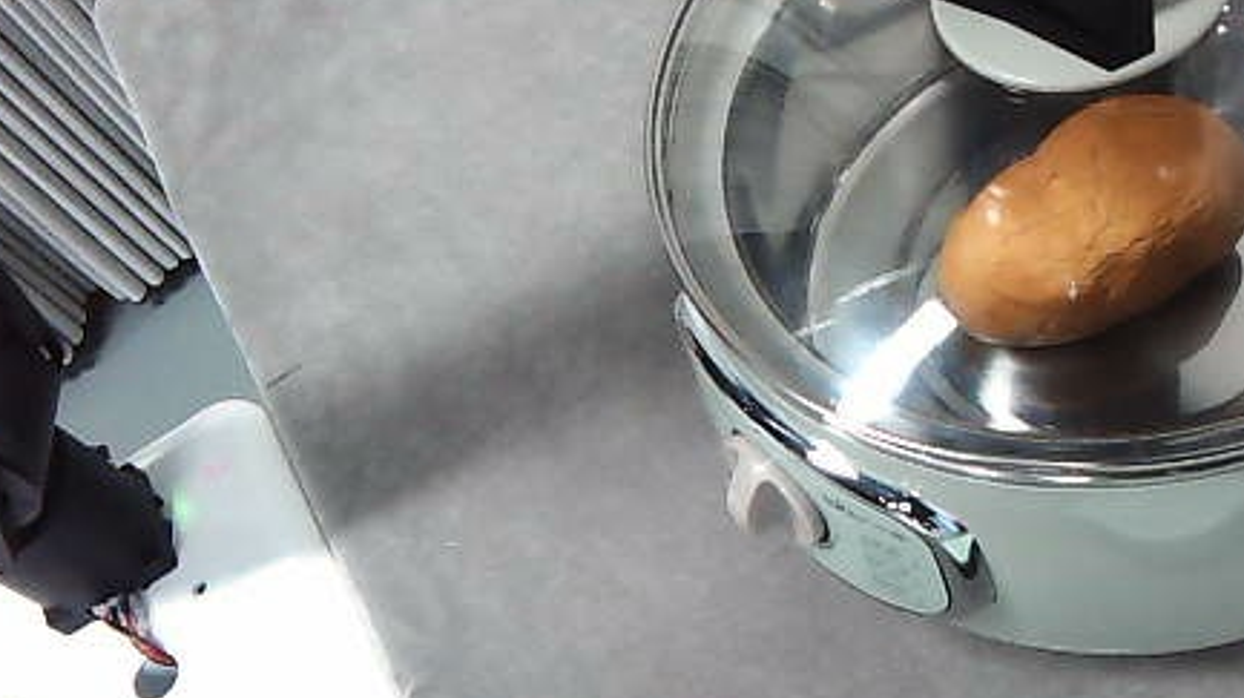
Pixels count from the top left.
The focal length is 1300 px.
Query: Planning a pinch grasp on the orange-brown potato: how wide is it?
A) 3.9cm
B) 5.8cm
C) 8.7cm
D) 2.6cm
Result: B)
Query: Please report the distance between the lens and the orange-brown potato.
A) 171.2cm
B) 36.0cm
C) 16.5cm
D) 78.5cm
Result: B)
